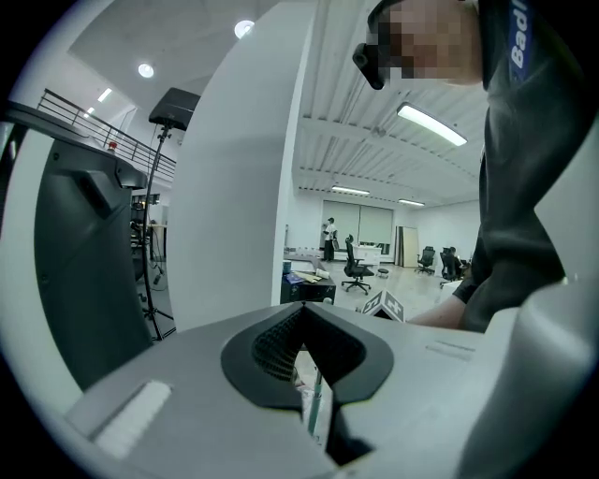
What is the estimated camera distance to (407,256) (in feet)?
13.870

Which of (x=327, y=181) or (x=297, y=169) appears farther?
(x=327, y=181)

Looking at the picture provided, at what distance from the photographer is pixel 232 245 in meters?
0.232

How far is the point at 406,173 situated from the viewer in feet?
9.419

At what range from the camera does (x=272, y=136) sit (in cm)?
22.7

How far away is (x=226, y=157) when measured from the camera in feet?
0.738

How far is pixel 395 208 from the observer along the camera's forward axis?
166.47 inches

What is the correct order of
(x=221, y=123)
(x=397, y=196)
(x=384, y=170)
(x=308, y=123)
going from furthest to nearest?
(x=397, y=196) → (x=384, y=170) → (x=308, y=123) → (x=221, y=123)

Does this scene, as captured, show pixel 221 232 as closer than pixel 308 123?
Yes

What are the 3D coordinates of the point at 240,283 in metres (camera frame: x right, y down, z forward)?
(-0.111, 0.088, 0.235)

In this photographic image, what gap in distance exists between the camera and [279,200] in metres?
0.241

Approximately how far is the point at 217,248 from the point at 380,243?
16.602 feet

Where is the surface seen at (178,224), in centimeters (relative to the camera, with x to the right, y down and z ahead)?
(-24.4, -1.9, 22.7)

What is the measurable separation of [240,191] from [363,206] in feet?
15.584

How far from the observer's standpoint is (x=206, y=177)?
0.739 feet

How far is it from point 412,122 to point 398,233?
3767mm

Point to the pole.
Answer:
[316, 412]

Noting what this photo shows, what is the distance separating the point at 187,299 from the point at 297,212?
4809 millimetres
